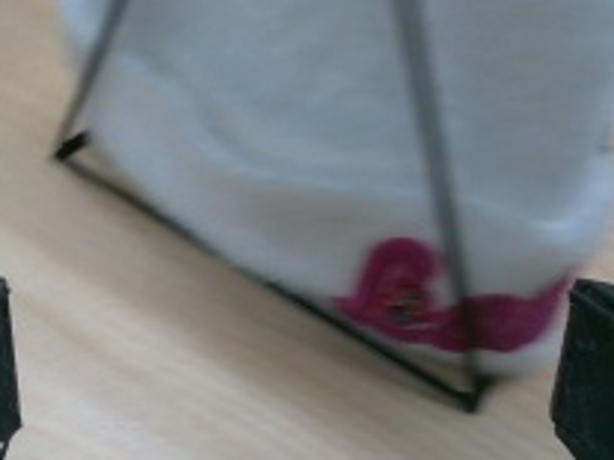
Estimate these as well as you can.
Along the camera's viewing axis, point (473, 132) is 180 mm out.
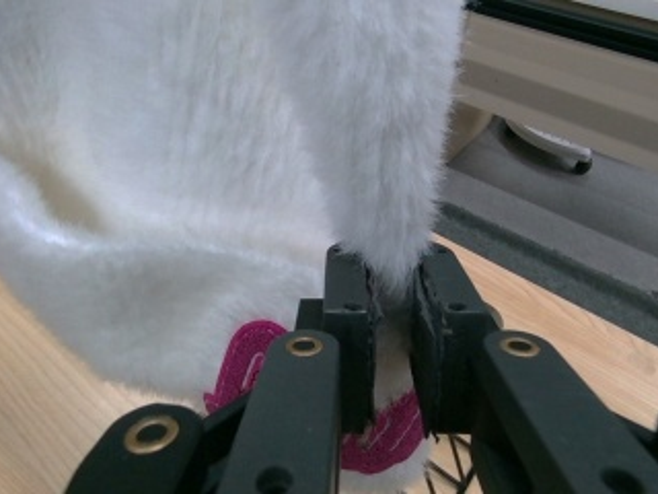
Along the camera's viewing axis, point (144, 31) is 128 mm out.
